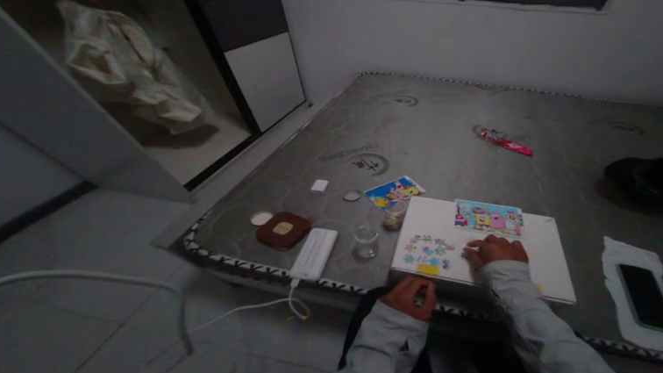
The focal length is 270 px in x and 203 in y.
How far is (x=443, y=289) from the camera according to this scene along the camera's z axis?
0.601 meters

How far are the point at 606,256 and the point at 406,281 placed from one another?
57.0cm

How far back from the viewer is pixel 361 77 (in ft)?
4.765

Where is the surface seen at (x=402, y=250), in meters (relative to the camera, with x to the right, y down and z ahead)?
(0.152, 0.174, 0.580)

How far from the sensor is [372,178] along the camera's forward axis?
886mm

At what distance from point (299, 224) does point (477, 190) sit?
1.817 feet

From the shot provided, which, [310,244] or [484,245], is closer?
[484,245]

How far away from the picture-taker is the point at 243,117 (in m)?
1.636

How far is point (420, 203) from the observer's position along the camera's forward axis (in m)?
0.642

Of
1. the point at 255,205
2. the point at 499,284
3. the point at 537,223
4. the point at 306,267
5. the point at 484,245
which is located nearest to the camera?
the point at 499,284

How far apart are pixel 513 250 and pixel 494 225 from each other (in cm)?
14.3

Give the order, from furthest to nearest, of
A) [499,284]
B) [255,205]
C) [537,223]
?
[255,205]
[537,223]
[499,284]

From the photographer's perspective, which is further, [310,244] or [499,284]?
[310,244]

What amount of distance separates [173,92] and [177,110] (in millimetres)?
125

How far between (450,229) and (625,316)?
452 millimetres

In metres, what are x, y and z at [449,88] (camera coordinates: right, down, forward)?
(0.651, -0.718, 1.323)

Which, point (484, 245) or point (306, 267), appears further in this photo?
point (306, 267)

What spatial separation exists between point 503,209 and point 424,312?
13.56 inches

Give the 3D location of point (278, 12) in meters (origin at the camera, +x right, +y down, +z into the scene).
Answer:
(-0.276, -1.187, 1.350)

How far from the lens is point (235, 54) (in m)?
1.258

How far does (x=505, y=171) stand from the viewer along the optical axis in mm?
853

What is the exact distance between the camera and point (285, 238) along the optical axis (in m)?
0.766

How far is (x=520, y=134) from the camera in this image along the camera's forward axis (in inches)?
38.10
